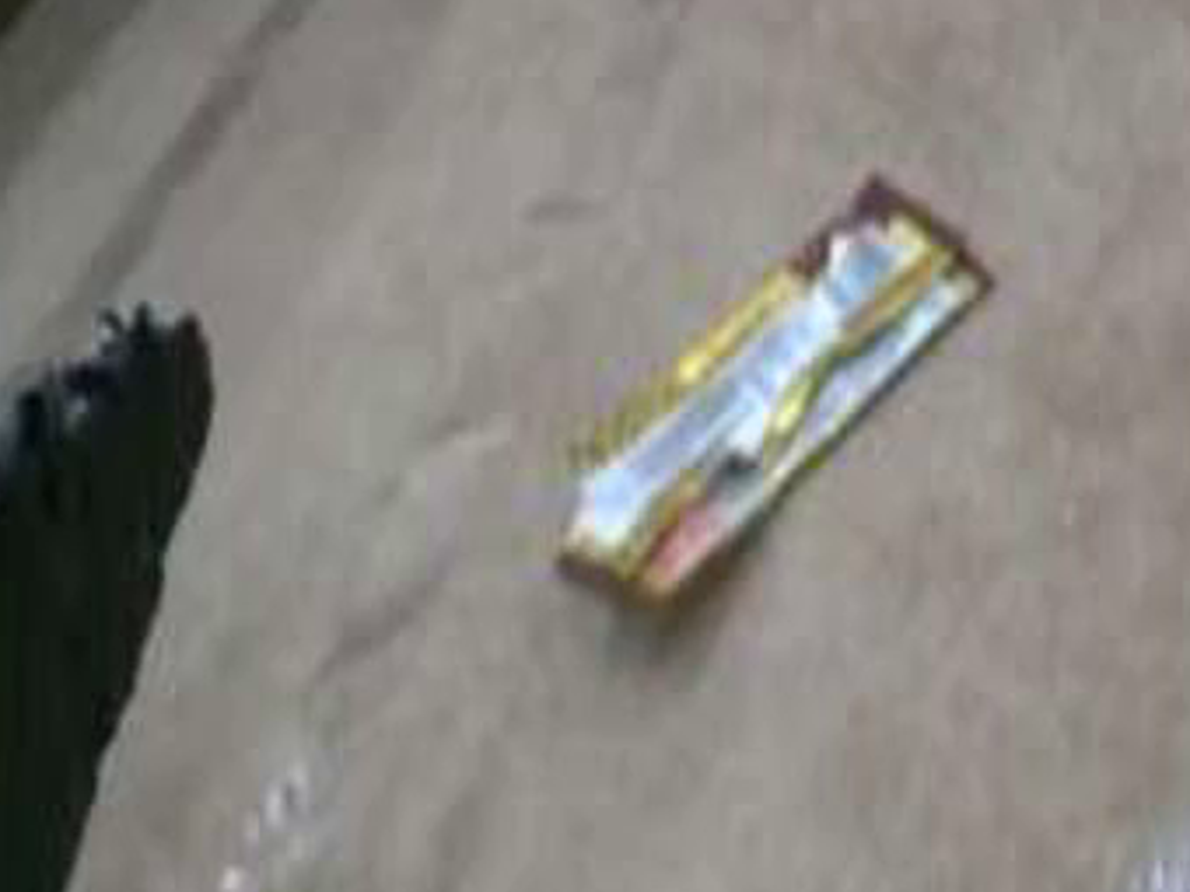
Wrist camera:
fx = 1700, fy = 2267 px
<question>Would a ruler show the gold snack wrapper located at (687,466) as wider than 1.1 inches?</question>
<answer>yes</answer>
<question>Next: overall length of the gold snack wrapper located at (687,466). Round it.</question>
<answer>8 inches</answer>
